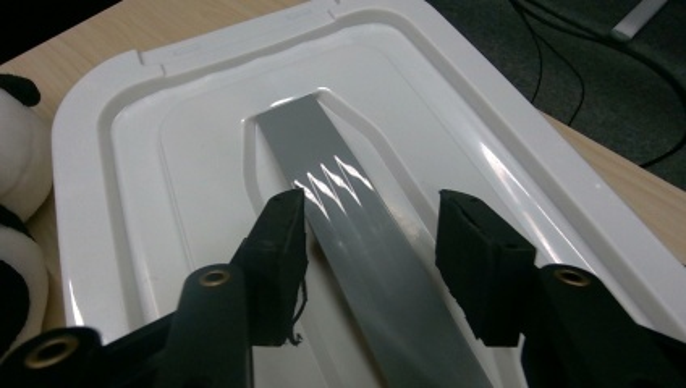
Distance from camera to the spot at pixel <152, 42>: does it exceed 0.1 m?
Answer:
yep
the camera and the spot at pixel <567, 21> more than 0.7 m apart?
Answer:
yep
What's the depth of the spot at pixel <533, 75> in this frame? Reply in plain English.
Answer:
That's 1.168 m.
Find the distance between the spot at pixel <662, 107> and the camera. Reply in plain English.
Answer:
1.108 m from the camera.
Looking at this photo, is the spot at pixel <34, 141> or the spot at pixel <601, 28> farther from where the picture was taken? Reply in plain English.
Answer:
The spot at pixel <601, 28>.
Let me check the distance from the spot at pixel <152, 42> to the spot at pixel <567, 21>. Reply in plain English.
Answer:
1.465 m or so.
